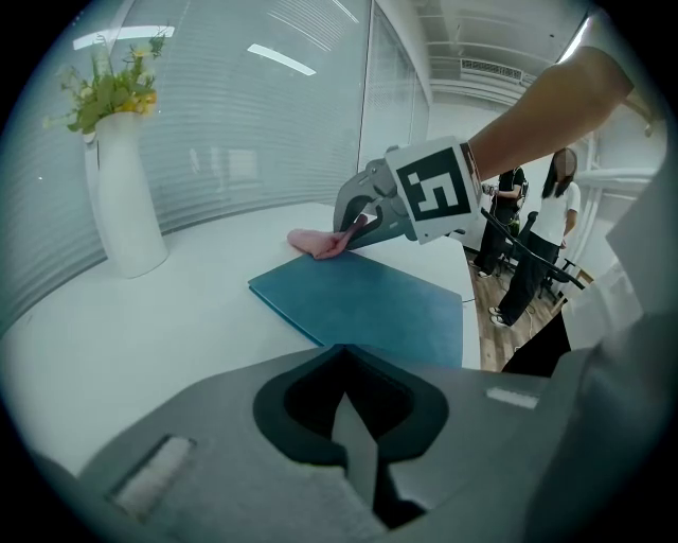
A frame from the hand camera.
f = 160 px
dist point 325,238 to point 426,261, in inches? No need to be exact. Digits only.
7

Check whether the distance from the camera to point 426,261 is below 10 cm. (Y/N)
N

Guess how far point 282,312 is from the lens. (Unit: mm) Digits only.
146

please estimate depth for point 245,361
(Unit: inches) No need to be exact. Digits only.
4

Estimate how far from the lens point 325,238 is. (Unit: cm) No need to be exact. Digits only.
24

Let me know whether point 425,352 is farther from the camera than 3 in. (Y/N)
Y

